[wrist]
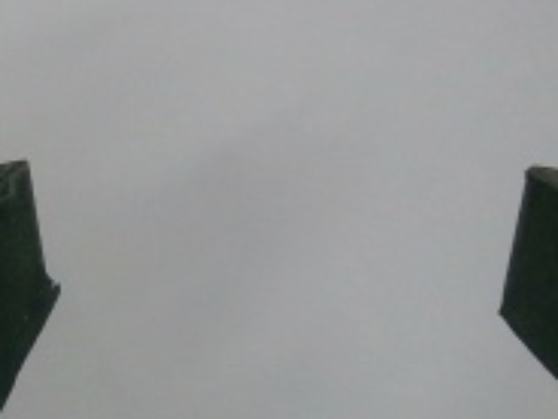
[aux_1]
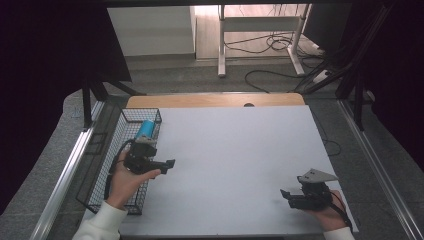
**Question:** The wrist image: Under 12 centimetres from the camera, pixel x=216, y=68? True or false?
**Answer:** false

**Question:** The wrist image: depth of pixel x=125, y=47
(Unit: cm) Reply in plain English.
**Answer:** Maybe 24.0 centimetres.

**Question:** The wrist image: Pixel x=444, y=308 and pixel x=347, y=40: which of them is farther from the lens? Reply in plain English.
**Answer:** Looks like pixel x=347, y=40.

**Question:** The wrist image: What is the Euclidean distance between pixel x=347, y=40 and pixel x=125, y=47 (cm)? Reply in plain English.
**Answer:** Just about 8.4 centimetres.

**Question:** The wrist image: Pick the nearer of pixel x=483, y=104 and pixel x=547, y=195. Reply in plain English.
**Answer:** Closer: pixel x=547, y=195

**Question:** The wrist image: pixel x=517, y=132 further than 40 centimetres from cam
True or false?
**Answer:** false

